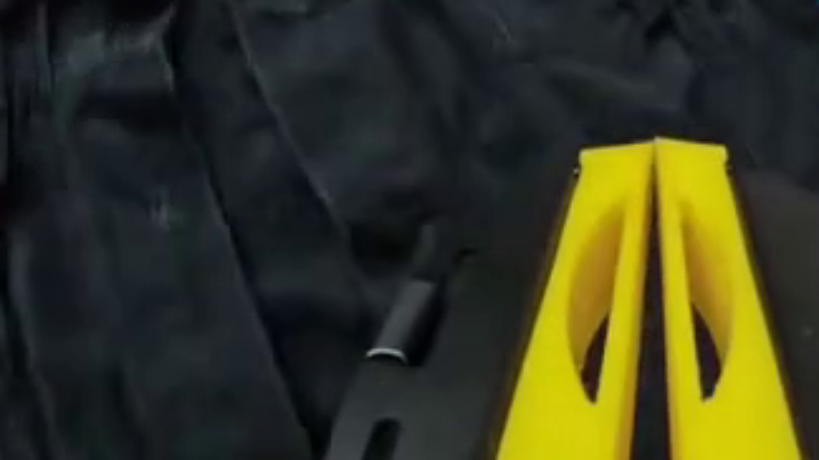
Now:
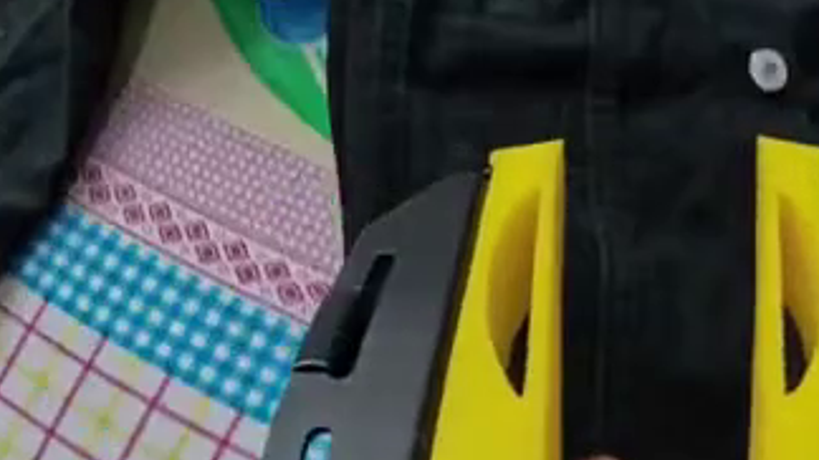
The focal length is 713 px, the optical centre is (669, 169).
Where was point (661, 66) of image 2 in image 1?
out of view
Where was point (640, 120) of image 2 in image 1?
out of view
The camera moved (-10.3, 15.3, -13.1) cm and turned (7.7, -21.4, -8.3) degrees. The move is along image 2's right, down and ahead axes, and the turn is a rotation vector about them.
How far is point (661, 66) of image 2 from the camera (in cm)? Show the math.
Same point in image 1: out of view, so can't triangulate
Depth by eye ≈ 31.8 cm
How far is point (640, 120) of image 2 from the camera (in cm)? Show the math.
Same point in image 1: out of view, so can't triangulate
Depth by eye ≈ 30.6 cm
